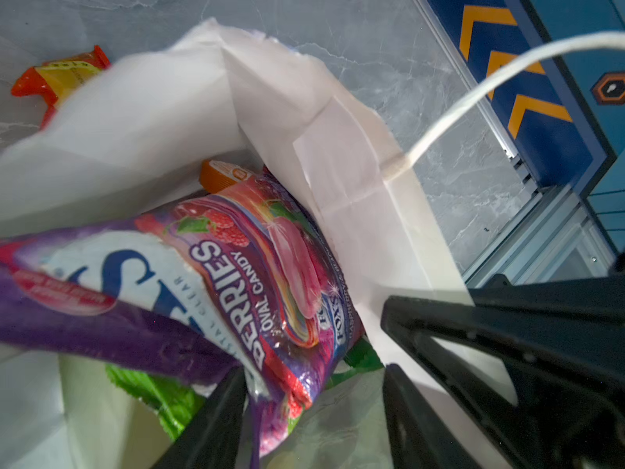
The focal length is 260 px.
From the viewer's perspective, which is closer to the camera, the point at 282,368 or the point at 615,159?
the point at 282,368

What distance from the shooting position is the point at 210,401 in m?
0.075

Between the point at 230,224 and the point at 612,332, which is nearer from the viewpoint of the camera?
the point at 612,332

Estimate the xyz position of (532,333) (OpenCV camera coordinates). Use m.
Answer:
(0.065, 0.027, 0.077)

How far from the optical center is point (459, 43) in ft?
1.544

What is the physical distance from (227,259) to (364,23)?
1.423 feet

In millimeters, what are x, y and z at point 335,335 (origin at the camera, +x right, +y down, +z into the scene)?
(11, 46, 129)

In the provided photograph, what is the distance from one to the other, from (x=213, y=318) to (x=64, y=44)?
0.405m

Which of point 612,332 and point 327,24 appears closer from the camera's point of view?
point 612,332

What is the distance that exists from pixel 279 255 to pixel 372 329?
0.174 ft

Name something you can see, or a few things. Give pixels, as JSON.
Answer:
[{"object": "orange packet", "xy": [220, 172]}, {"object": "green bag", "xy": [153, 390]}]

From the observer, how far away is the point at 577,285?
0.278 ft

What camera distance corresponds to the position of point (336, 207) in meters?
0.104

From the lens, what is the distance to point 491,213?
0.429m

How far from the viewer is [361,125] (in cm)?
8.4

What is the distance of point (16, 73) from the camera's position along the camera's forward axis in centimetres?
29.5

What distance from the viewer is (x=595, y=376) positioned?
6.5 centimetres

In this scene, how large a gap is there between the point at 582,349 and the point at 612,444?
0.027 m
